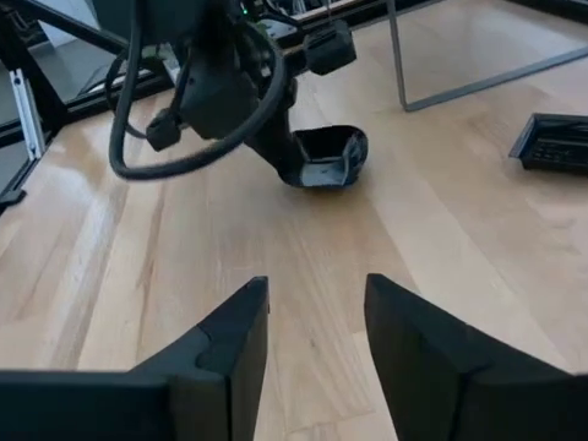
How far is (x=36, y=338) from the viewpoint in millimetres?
299

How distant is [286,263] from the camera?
0.293 m

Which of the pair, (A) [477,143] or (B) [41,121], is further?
(B) [41,121]

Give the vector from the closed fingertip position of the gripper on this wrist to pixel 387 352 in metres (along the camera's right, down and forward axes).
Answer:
(0.015, 0.010, -0.021)

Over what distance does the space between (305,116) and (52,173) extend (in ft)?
1.200

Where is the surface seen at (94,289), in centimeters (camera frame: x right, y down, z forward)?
(-16.8, 5.8, 32.5)

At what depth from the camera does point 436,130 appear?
37.4 centimetres

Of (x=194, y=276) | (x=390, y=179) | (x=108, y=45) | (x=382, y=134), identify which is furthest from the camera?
(x=108, y=45)

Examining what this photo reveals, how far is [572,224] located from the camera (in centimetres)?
25.6

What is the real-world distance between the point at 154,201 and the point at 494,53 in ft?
1.350

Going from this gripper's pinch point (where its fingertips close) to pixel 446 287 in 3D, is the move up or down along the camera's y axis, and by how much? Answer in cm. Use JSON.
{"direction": "down", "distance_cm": 2.1}

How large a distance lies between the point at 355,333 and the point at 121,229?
26.1 centimetres

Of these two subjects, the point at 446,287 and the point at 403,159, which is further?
the point at 403,159

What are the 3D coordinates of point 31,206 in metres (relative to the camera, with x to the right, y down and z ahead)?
(-0.330, -0.018, 0.479)

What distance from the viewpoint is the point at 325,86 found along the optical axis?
51.5cm

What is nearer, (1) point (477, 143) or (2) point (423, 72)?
(1) point (477, 143)

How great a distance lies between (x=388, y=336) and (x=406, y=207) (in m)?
0.231

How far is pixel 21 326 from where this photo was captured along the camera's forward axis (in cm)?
31.4

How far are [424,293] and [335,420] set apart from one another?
0.093m

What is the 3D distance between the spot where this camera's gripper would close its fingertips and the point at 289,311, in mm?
155

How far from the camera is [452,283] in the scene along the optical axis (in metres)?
0.245

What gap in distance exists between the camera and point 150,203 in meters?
0.406

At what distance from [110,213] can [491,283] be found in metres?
0.359

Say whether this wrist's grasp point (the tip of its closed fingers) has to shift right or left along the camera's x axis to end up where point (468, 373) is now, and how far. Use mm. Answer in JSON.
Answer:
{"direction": "right", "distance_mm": 20}

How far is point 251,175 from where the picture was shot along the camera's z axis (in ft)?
1.302

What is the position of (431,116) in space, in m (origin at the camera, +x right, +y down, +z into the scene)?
(0.134, -0.101, 0.392)

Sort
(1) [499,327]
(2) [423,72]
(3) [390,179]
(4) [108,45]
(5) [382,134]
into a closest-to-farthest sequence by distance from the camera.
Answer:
(1) [499,327]
(3) [390,179]
(5) [382,134]
(2) [423,72]
(4) [108,45]
